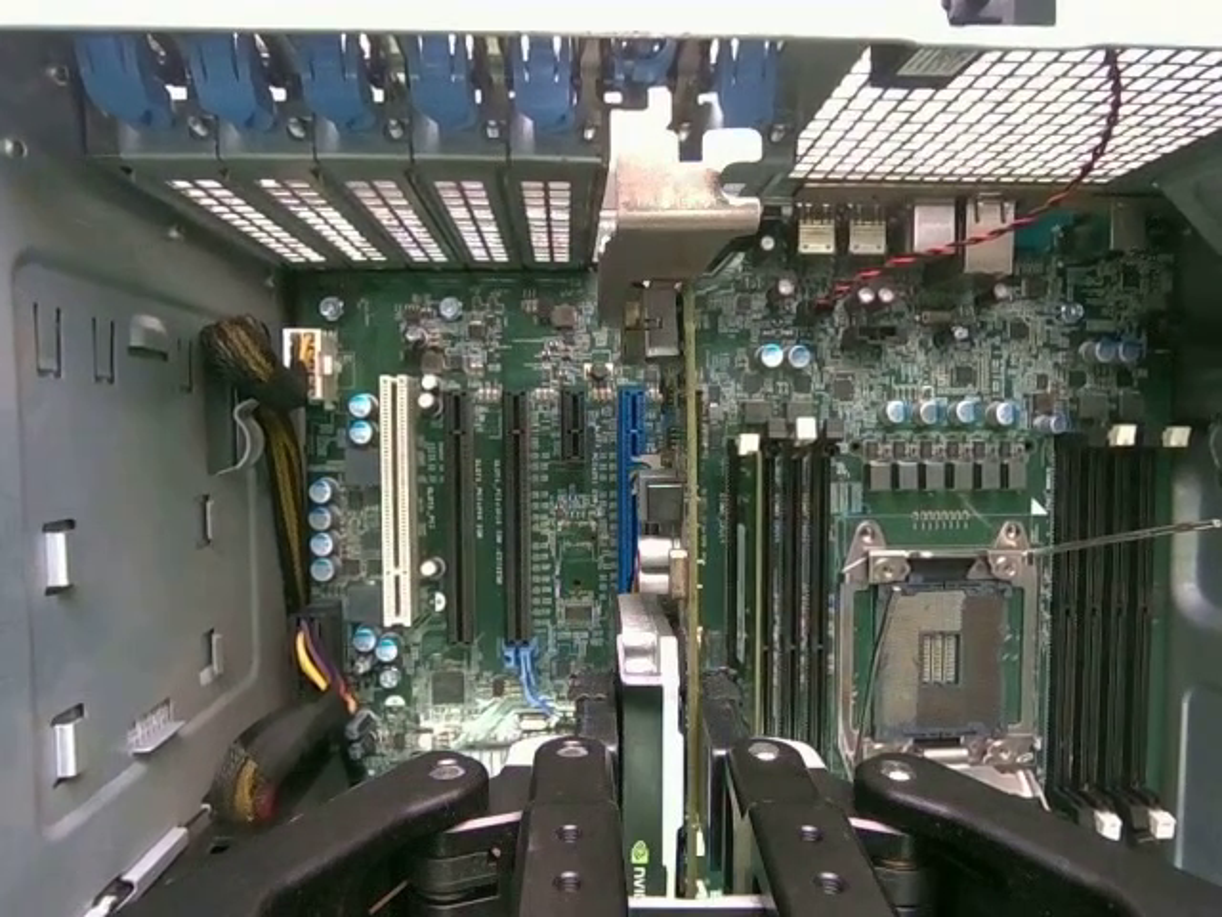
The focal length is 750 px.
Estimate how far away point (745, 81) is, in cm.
14.7
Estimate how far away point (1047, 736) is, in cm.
28.5
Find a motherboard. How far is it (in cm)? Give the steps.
Position in the image: (898, 425)
Edge pixels: (311, 504), (1126, 527)
Apparent span = √((1126 - 311)² + (527 - 504)²) = 815 px
Actual span ≈ 29.9 cm
Distance from the camera = focal length × actual span / apparent span = 750 × 29.9 / 815 = 27.5 cm
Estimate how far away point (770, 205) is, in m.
0.245
